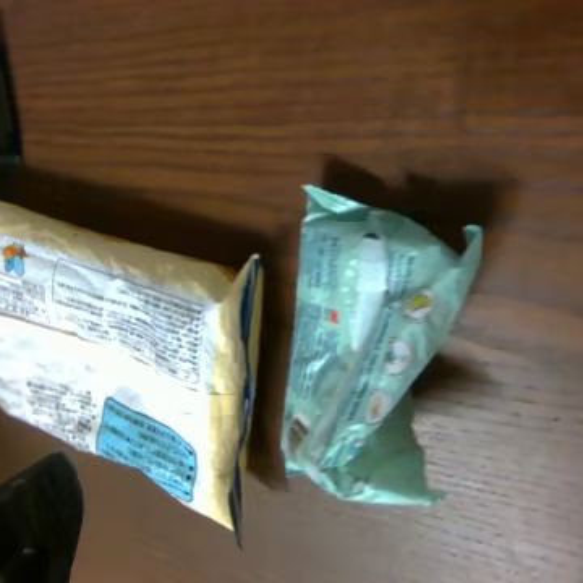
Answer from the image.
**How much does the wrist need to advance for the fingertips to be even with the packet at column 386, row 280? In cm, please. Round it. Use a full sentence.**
Ignoring sideways offset, the packet at column 386, row 280 is ahead of the fingertips along the approach axis by 9 cm.

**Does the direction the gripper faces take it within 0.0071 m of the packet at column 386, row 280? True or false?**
False

